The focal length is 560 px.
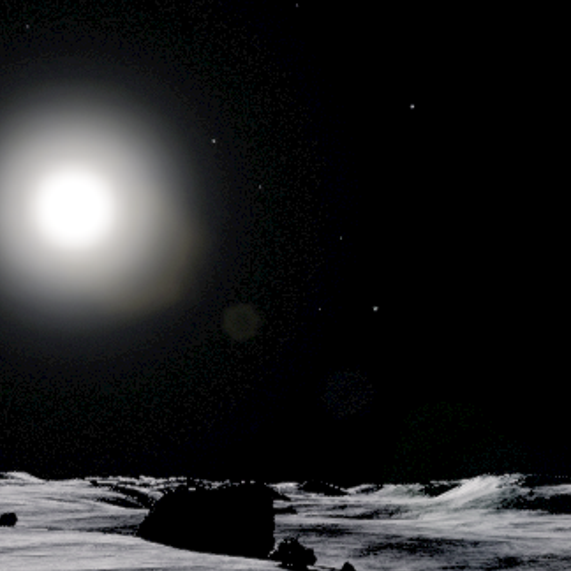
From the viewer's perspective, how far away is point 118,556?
29.3 meters

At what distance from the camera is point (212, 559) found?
2952 cm

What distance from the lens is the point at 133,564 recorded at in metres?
25.8

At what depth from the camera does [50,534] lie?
42.6m

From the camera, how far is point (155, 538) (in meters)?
45.6

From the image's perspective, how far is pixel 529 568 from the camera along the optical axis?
74.9m

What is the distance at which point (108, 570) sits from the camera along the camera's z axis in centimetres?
2376
